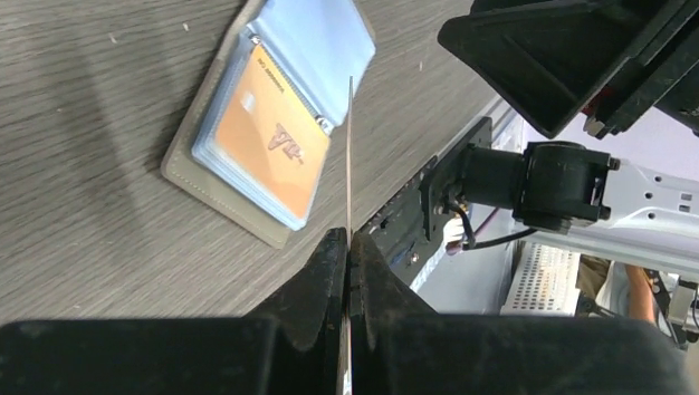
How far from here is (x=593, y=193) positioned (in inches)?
17.69

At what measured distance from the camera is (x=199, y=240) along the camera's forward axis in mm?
234

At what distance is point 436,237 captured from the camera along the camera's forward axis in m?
0.51

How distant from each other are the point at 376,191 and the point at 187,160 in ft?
0.66

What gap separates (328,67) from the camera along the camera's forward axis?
0.28 m

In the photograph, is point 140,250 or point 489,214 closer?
point 140,250

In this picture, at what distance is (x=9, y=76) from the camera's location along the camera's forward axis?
151 millimetres

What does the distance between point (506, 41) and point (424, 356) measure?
226 mm

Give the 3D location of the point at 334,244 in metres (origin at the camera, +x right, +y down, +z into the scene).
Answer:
(-0.004, 0.012, 0.125)

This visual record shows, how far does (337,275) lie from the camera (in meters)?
0.10

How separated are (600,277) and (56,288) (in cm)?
175.9

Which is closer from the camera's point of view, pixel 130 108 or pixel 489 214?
pixel 130 108

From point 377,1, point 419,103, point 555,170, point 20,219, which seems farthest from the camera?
point 555,170

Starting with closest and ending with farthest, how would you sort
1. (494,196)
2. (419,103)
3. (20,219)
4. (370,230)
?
(20,219), (370,230), (419,103), (494,196)

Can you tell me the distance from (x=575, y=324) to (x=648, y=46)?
20.2cm

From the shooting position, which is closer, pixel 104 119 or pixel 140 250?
pixel 104 119

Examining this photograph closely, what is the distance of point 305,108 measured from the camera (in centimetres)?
26.7

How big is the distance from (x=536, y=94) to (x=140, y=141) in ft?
0.60

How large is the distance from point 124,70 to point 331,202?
17.3 centimetres

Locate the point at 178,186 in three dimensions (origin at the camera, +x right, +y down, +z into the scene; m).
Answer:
(-0.077, -0.005, 0.217)

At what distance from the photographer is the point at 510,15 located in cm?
22.1

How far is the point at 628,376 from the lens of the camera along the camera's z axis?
0.03m

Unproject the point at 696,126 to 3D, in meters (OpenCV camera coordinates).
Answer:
(0.160, -0.033, 0.218)
